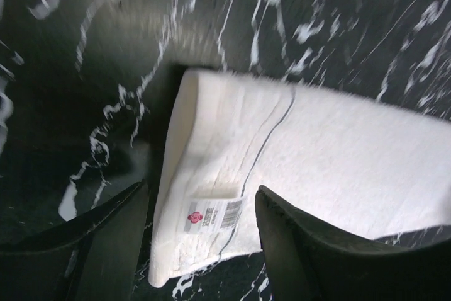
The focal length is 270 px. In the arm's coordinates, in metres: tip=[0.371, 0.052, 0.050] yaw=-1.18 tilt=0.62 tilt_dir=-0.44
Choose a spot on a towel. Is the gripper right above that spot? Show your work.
Towel: at (368, 162)
Going straight down, the gripper lands at: (192, 178)
Error right in the image ≈ 0.189 m
Error up in the image ≈ -0.044 m (measured in the arm's xy plane; from this camera angle, the point appears above the landing spot)
Image right, in the arm's axes = (cos(yaw), sin(yaw)) = (cos(-1.18), sin(-1.18)) = (0.381, -0.925)
Image up, in the arm's axes = (-sin(yaw), cos(yaw)) = (0.925, 0.381)
Move = error right · image right + error up · image up = 0.189 · (0.381, -0.925) + (-0.044) · (0.925, 0.381) = (0.031, -0.192) m
Goal = tip + move = (0.371, 0.052) + (0.031, -0.192) = (0.402, -0.140) m
Distance to move = √(0.031² + (-0.192)²) = 0.194 m
Lined up (within 0.02 m)? 0.194 ≥ 0.02, so no
